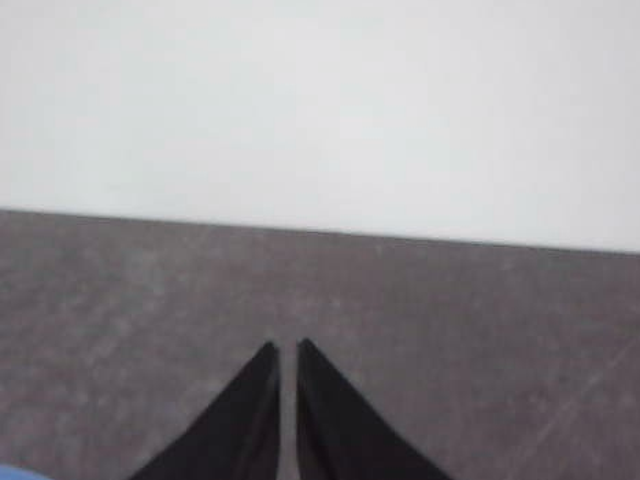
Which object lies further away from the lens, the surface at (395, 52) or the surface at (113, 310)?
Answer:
surface at (395, 52)
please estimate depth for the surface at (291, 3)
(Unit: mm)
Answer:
663
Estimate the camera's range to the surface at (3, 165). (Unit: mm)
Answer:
762
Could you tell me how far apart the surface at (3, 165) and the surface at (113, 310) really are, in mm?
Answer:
349
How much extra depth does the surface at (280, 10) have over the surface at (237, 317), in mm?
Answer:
129
